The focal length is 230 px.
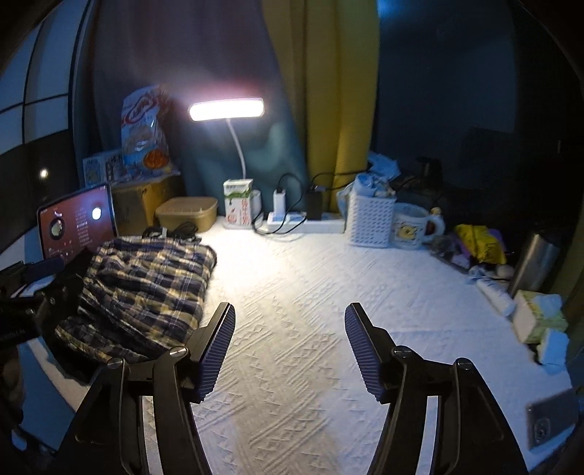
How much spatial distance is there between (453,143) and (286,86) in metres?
0.507

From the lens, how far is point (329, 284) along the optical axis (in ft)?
1.237

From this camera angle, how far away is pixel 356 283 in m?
0.375

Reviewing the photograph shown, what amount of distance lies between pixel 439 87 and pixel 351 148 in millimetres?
398

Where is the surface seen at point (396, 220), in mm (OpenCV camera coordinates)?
(231, -62, 448)

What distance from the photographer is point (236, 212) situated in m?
0.538

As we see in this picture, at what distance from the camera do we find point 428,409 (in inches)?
6.65

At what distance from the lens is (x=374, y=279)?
38.2cm

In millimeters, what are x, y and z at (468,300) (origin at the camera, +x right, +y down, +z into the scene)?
(319, 90, 302)

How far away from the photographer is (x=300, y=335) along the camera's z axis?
28.5cm

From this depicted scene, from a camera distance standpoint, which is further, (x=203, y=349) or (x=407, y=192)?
(x=407, y=192)

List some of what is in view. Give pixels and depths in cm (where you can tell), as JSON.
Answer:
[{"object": "tablet", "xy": [77, 219]}, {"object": "cardboard box", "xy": [142, 201], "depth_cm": 46.6}, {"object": "white textured cloth", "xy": [292, 300], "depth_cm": 34.5}, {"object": "coiled cable", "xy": [175, 234]}, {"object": "metal cup", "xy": [537, 263]}]

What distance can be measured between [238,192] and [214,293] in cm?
26.0

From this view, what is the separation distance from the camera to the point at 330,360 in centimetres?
25.1

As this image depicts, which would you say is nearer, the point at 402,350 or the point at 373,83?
the point at 402,350

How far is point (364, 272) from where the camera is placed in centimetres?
40.1

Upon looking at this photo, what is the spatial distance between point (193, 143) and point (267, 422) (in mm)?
605

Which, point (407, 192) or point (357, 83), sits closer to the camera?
point (357, 83)
